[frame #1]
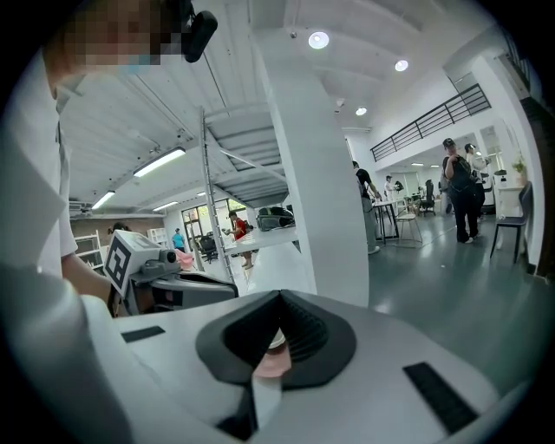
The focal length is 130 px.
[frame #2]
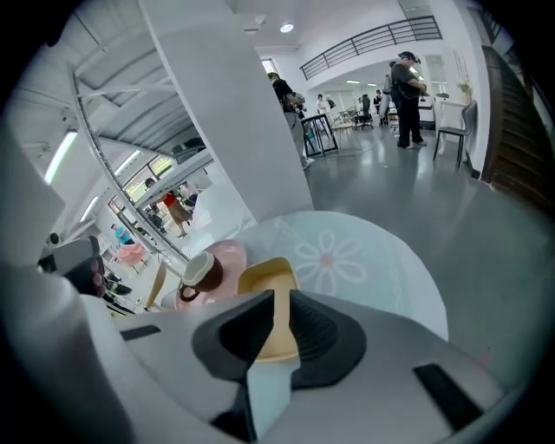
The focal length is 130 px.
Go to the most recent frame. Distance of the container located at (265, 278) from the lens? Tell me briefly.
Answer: Looks like 0.27 metres.
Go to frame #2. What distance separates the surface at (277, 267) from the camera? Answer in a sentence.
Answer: It's about 0.26 metres away.
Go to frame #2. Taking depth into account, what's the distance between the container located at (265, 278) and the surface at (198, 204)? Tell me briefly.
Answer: Close to 1.59 metres.
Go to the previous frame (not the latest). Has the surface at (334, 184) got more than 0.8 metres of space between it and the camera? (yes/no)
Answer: No
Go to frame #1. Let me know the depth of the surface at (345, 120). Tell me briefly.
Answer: Roughly 4.13 metres from the viewpoint.
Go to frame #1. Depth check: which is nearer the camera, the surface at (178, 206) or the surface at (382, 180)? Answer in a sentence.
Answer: The surface at (178, 206) is closest.
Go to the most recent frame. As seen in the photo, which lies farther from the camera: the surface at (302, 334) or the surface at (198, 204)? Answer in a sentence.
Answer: The surface at (198, 204) is more distant.
